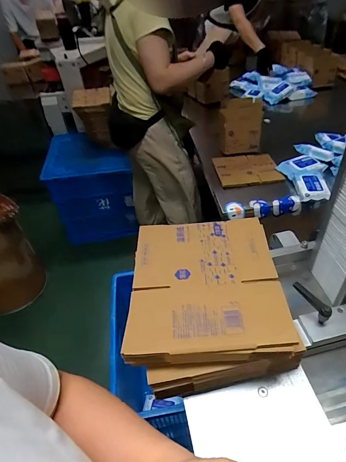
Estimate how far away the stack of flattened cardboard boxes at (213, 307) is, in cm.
48.8
